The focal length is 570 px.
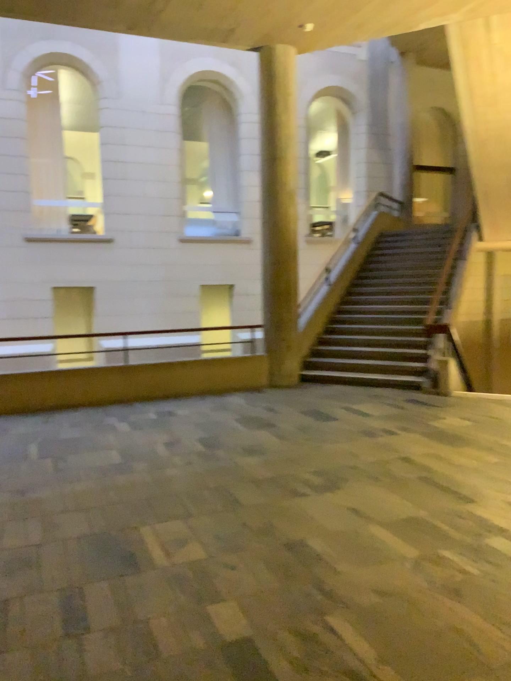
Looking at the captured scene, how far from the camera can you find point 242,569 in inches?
121

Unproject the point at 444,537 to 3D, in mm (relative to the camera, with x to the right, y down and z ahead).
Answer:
(1140, 1226, 3418)

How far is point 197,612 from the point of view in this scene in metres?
2.67

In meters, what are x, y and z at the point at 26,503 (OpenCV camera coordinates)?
(-1.61, 1.20, 4.03)

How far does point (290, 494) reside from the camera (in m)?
4.12

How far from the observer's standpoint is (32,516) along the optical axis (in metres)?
3.80

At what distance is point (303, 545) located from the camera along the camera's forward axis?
10.9 ft

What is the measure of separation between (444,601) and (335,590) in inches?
20.5

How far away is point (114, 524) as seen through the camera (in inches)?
144

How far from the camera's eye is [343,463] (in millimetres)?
4754

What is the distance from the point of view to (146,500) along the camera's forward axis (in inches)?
160

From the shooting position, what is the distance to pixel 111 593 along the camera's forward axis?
2.84 meters

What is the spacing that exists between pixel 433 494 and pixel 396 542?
0.85m

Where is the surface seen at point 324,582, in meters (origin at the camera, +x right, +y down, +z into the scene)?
(0.36, 1.27, 2.91)
